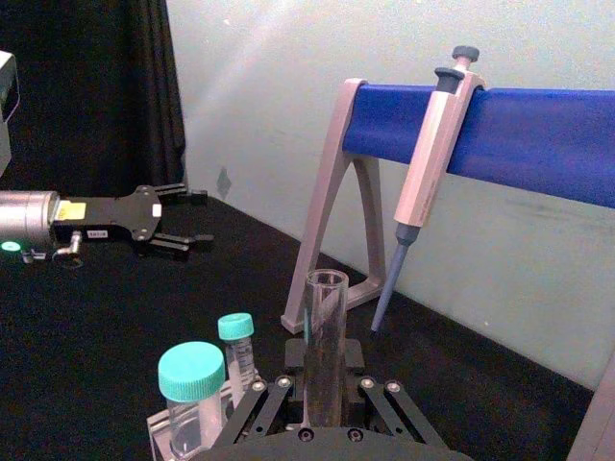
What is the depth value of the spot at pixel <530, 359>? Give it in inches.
16.0 inches.

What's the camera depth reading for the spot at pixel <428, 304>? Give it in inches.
19.5 inches.

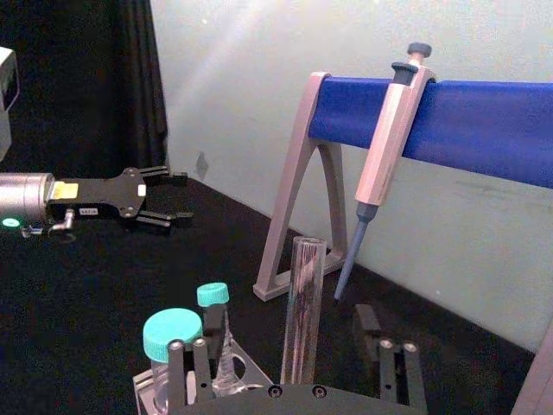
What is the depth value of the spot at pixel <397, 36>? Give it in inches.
16.0 inches.

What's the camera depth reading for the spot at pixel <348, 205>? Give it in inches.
20.5 inches.

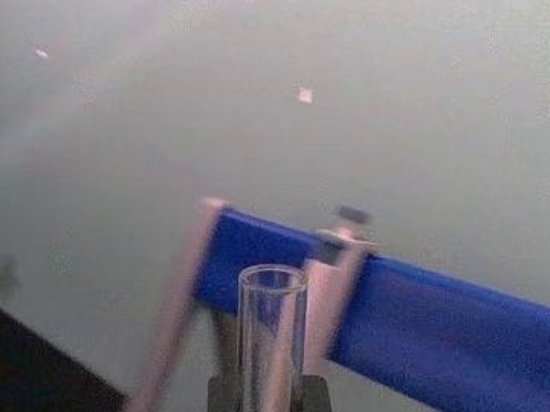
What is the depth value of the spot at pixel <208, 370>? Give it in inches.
23.8 inches.

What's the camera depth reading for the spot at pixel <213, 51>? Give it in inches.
22.9 inches.

